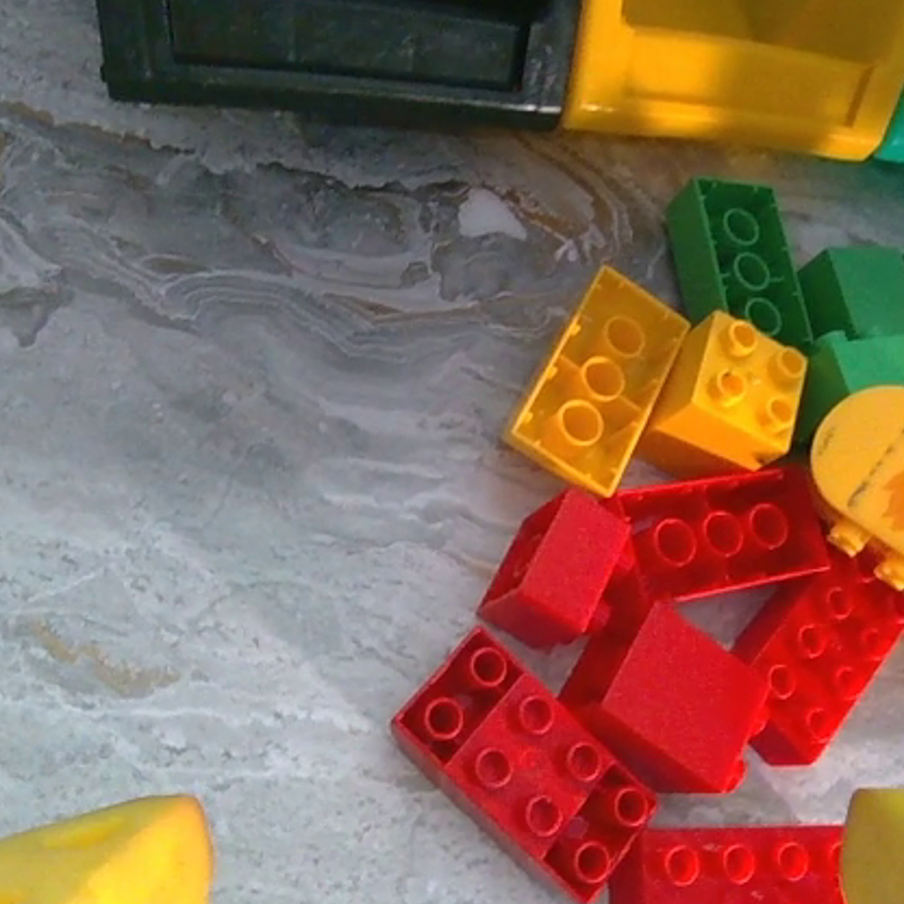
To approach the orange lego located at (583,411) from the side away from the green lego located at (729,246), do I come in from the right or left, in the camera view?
left
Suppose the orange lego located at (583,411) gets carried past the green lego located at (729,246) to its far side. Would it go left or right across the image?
right
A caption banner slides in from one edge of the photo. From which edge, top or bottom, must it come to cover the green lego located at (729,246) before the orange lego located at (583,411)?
top
